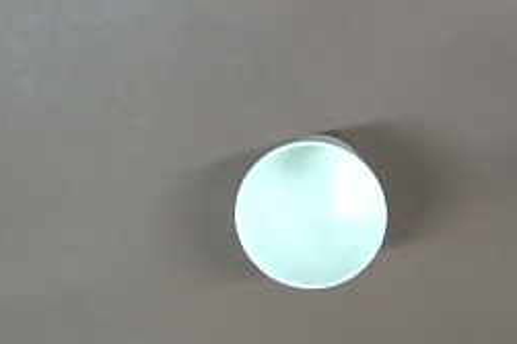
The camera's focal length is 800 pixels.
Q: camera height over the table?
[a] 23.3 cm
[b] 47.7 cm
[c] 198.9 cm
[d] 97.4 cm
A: b
